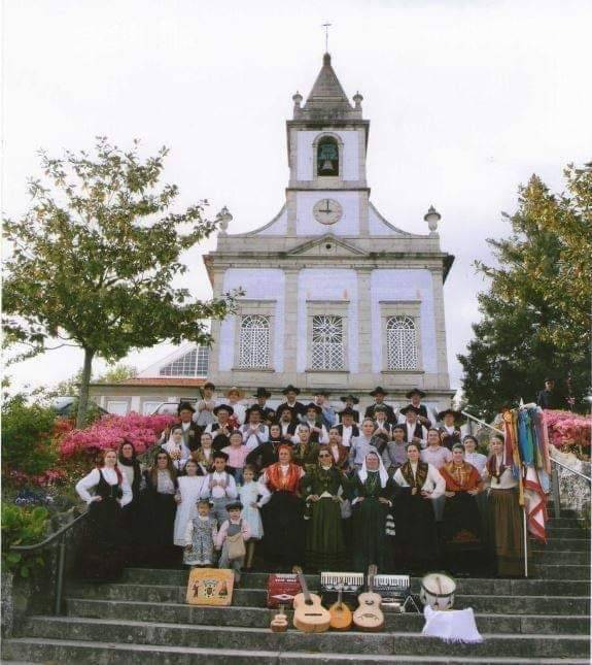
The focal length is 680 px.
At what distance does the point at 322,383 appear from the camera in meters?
20.6

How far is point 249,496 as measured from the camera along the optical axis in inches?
333

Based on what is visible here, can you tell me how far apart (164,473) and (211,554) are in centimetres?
141

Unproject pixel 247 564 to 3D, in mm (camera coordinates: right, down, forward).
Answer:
(-574, 2748, 8055)

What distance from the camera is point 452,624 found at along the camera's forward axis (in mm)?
6590

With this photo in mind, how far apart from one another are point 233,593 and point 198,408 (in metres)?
5.04

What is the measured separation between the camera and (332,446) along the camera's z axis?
9750mm

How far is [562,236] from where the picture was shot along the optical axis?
37.9 ft

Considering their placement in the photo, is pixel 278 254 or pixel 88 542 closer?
pixel 88 542

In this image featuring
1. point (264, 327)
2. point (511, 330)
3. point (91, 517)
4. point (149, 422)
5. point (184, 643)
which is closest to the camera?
point (184, 643)

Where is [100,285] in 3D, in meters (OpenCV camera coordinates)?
(-3.88, -0.94, 13.45)

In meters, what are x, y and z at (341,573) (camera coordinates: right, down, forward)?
(0.49, 2.59, 7.30)

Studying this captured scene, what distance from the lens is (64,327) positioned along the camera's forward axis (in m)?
12.9

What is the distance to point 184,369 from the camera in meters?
28.0

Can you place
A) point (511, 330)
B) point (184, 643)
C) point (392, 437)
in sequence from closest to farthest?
point (184, 643) → point (392, 437) → point (511, 330)

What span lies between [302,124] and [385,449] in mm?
16485

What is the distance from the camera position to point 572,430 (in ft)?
40.2

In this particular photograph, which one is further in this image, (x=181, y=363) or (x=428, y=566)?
(x=181, y=363)

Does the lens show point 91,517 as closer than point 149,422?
Yes

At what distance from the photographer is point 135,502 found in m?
8.49

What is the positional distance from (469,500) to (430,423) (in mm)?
3192

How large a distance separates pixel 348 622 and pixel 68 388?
126 feet

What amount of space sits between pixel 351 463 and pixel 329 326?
11971mm
